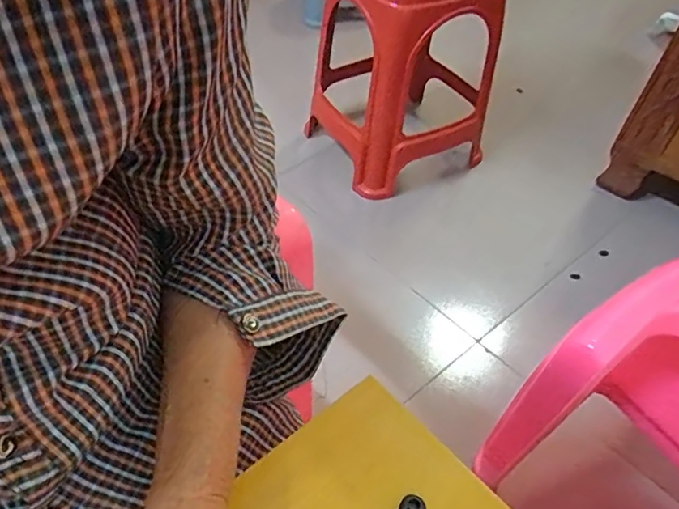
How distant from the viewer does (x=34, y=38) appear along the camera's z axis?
16.1 cm

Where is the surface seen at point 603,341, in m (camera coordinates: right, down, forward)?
(0.281, 0.095, 0.607)

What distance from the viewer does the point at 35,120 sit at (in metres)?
0.17

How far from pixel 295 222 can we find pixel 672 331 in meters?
0.29

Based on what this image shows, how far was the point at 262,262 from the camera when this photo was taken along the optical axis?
13.76 inches

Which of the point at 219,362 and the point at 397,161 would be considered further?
the point at 397,161

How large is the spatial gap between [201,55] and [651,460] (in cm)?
85.8

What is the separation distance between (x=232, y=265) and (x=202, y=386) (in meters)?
0.09

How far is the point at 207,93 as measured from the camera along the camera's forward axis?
23.0 centimetres

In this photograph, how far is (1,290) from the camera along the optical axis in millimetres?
206

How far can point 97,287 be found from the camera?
241 millimetres

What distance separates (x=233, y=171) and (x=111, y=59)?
115 millimetres

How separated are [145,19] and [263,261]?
0.650 feet

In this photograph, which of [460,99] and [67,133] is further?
[460,99]

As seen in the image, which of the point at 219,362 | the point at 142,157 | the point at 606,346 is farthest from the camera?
the point at 606,346

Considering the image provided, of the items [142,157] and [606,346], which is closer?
[142,157]

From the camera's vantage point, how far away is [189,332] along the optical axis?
31.3 cm

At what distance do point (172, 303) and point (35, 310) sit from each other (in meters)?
0.12

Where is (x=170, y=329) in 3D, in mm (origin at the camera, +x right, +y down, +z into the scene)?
(-108, 48, 322)

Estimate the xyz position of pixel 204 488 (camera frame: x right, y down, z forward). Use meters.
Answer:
(-0.063, 0.109, 0.234)

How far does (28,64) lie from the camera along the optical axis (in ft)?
0.53

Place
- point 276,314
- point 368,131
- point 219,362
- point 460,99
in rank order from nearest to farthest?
point 219,362 → point 276,314 → point 368,131 → point 460,99

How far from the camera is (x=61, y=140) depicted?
0.17m
